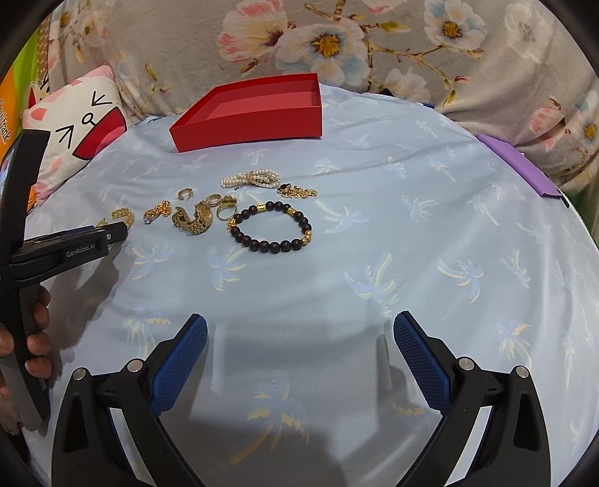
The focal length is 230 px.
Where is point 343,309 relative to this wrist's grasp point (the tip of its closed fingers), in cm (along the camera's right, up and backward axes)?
(2.5, 0.1, -0.9)

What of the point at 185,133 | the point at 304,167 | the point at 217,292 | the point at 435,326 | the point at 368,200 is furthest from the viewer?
the point at 185,133

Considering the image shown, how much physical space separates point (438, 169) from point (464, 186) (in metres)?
0.04

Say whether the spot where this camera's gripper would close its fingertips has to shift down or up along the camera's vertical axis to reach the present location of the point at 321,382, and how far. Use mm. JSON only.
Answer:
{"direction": "down", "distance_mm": 33}

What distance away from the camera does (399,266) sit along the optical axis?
0.16 m

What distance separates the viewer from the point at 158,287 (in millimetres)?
150

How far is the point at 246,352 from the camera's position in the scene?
0.12m

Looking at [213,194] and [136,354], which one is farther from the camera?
[213,194]

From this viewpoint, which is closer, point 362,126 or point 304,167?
point 304,167

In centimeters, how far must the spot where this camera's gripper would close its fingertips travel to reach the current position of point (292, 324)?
1.0

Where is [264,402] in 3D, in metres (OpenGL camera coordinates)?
(-0.019, -0.078, -0.102)

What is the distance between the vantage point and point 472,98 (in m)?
0.36

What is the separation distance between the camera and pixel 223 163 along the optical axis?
0.28m

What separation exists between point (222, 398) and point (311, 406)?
0.156 feet

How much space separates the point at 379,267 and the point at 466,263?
0.08 m

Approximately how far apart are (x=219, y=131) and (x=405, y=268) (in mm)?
312

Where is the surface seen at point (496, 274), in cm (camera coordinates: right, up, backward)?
(17.1, -2.0, -14.9)

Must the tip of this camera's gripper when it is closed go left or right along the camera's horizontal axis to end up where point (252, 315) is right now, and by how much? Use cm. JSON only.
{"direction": "left", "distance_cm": 3.1}

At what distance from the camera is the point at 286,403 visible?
0.10m

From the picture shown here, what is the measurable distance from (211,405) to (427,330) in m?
0.14

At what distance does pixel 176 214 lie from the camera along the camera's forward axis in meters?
0.19

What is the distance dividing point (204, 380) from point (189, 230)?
129 mm

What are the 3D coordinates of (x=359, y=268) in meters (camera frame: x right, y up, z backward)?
(0.041, -0.012, -0.159)

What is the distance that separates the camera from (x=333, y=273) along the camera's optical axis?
6.19 inches

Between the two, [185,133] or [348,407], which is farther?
[185,133]

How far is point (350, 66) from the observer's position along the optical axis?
417mm

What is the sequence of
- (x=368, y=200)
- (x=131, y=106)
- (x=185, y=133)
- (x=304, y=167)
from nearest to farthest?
(x=368, y=200) → (x=304, y=167) → (x=185, y=133) → (x=131, y=106)
